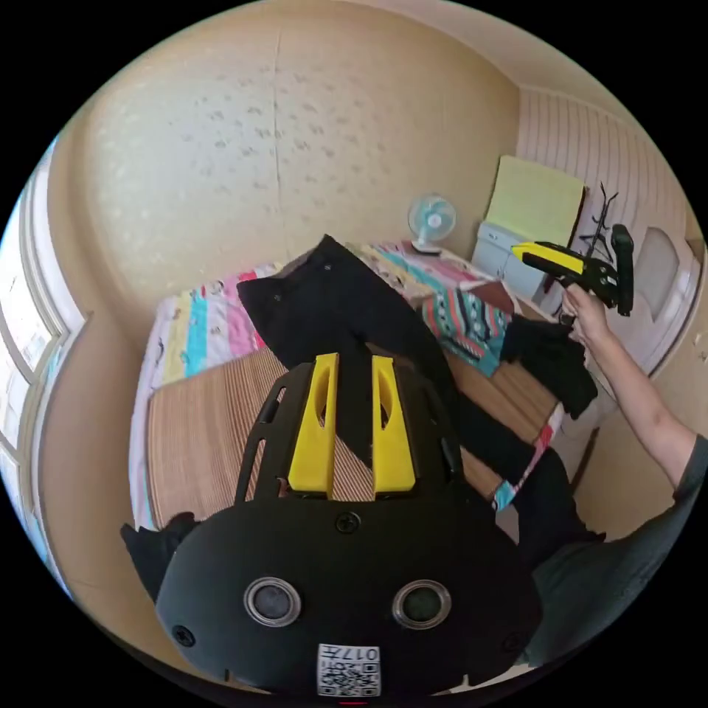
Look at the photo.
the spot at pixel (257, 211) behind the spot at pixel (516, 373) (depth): 30.8 centimeters
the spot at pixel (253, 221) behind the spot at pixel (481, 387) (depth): 40.0 centimeters
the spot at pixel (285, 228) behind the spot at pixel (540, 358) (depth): 52.3 centimeters
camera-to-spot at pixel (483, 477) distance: 53.5 centimeters
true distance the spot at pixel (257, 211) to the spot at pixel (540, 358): 196.3 centimeters
